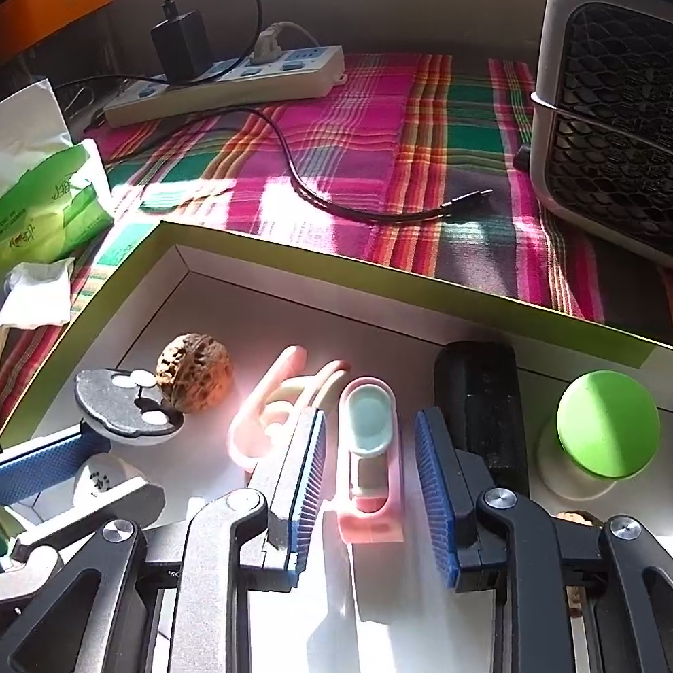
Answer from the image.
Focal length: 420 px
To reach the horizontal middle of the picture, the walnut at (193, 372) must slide right.
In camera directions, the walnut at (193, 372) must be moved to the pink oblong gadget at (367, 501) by 61 mm to the right, 30 mm down and 31 mm back.
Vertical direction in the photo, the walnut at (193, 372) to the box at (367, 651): down.
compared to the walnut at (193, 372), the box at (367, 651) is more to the right in this shot.
